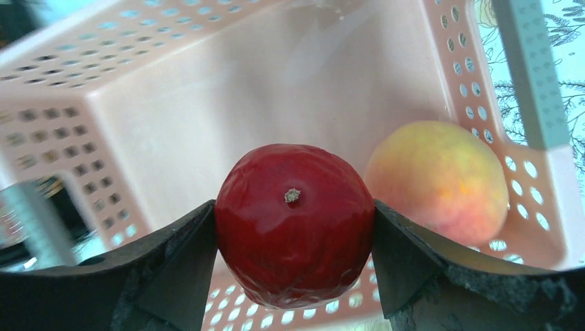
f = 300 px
Cutting the photo along a vertical line between the red fruit at pixel 295,221 and the orange-red fruit at pixel 437,181, which half, left or right, would the orange-red fruit at pixel 437,181 end up in? right
To set a block down between the red fruit at pixel 295,221 and the orange-red fruit at pixel 437,181 in the image, which side of the orange-red fruit at pixel 437,181 should it go on, left or right? left
